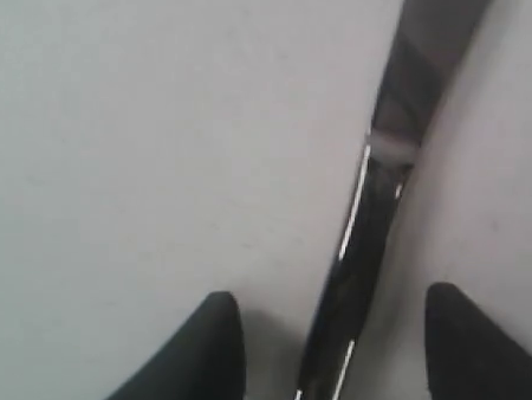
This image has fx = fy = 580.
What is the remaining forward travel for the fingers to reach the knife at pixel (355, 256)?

13 mm

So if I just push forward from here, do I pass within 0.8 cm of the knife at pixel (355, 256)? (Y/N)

N

